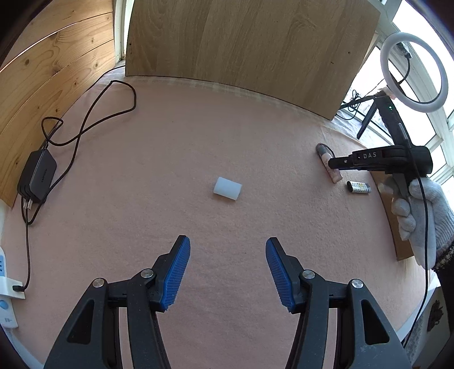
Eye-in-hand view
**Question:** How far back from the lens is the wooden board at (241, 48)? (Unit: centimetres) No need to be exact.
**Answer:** 27 centimetres.

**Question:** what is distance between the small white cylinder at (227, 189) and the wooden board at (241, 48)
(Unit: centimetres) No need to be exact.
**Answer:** 31 centimetres.

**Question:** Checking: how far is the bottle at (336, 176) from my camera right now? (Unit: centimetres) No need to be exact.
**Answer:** 26 centimetres.

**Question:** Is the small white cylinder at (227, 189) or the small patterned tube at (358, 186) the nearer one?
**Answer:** The small white cylinder.

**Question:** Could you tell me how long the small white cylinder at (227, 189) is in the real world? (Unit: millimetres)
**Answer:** 30 millimetres.

